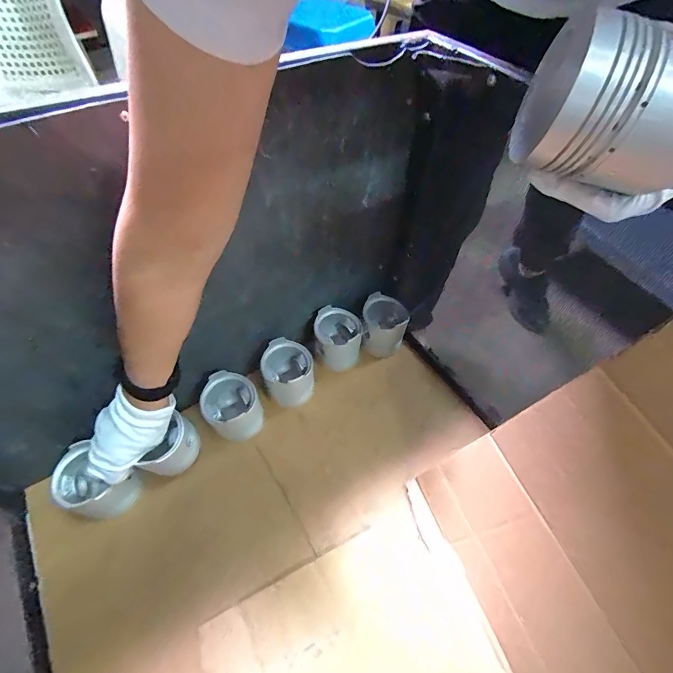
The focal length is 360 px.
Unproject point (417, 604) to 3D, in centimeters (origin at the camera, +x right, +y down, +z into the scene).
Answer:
(10.6, 35.0, 47.5)

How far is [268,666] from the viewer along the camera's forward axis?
0.444m

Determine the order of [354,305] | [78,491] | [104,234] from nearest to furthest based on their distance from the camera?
1. [104,234]
2. [78,491]
3. [354,305]

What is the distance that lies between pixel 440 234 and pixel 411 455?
393 millimetres

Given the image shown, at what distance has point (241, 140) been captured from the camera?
22.8cm

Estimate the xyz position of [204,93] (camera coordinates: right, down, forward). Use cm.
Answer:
(-7.4, -13.7, 20.5)

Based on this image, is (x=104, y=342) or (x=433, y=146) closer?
(x=104, y=342)

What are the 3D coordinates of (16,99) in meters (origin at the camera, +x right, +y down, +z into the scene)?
(-0.789, -0.585, 0.898)

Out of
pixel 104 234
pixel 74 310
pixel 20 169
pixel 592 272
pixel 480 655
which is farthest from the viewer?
pixel 592 272

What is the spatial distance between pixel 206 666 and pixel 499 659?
1.172 feet

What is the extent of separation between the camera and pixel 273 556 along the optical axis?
50.3 cm

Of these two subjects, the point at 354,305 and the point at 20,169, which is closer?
the point at 20,169

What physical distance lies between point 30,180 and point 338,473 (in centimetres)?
51.1

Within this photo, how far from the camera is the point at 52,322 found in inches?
15.52

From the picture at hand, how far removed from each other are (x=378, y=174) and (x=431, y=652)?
620mm

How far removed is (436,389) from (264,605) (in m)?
0.420

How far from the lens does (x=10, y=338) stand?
14.90 inches

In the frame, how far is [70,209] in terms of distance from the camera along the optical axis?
0.327 m

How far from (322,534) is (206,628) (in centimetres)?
17.8

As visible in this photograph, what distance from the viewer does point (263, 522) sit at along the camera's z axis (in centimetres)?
52.5

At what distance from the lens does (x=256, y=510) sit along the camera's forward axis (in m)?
0.533

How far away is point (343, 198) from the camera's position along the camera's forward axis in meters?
0.503
